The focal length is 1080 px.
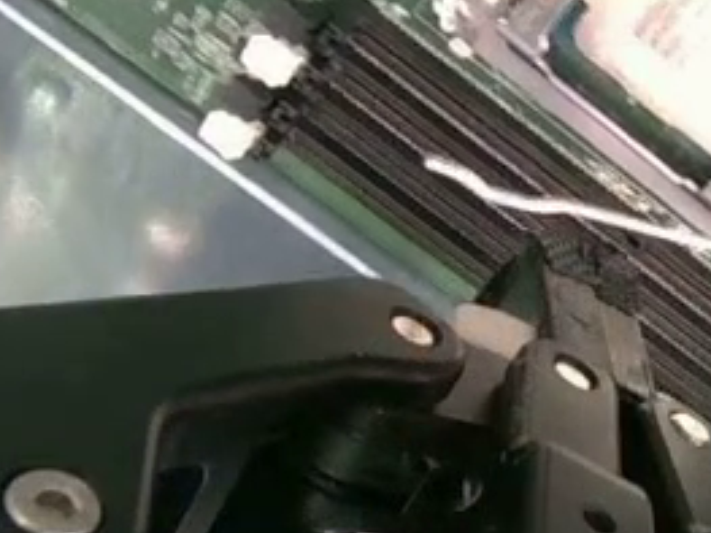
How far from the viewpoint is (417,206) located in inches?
9.06

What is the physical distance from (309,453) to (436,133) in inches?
4.86

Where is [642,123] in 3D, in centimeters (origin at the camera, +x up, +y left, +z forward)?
(2.7, -5.3, 19.7)

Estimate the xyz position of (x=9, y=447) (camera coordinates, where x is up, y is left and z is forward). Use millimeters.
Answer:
(-12, 23, 75)

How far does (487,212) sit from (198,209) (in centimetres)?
5.9

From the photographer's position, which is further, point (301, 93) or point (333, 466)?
point (301, 93)

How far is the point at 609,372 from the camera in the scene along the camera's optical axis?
12.7 centimetres

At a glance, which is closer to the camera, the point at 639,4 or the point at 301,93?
the point at 639,4

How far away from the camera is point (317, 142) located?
0.228 m

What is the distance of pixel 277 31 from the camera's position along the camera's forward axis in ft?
0.662

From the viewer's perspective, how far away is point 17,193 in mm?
207

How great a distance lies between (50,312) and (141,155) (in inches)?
5.57

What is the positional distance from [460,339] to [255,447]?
0.108 feet

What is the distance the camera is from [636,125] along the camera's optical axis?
198mm

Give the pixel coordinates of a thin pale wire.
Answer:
(579, 212)

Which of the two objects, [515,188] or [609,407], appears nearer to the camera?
[609,407]

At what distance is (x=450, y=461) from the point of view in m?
0.110

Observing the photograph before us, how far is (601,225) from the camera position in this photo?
216 millimetres
